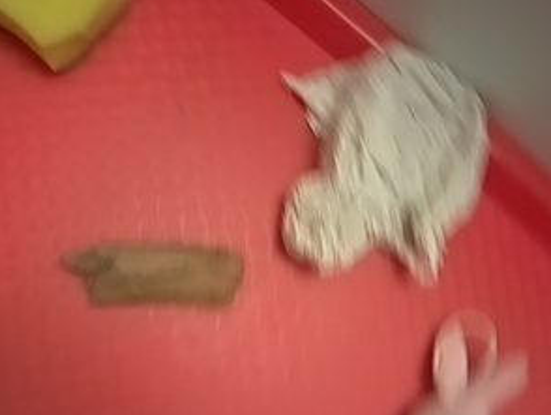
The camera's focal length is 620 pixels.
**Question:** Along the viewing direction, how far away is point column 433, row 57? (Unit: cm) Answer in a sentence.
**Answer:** The distance from the camera to point column 433, row 57 is 27.4 cm.

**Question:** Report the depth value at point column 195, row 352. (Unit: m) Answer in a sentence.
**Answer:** The range from the camera to point column 195, row 352 is 0.242 m.

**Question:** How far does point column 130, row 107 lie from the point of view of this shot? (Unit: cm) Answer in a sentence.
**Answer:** From where the picture was taken, point column 130, row 107 is about 25.2 cm away.

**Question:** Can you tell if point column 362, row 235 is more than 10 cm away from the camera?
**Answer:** Yes

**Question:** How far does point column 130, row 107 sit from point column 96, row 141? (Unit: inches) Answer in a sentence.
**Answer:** The actual distance between point column 96, row 141 and point column 130, row 107 is close to 0.8 in.

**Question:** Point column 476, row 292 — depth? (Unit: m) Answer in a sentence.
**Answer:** The camera is separated from point column 476, row 292 by 0.275 m.

